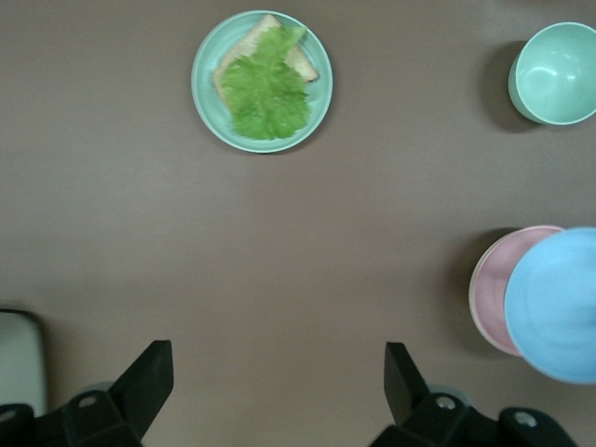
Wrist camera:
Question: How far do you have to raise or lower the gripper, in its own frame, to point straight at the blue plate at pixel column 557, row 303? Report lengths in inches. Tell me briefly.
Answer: Go 2.3 inches down.

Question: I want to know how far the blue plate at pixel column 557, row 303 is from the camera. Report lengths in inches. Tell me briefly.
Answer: 17.7 inches, roughly.

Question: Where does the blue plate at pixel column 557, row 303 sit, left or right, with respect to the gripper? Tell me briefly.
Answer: From what I can see, right.

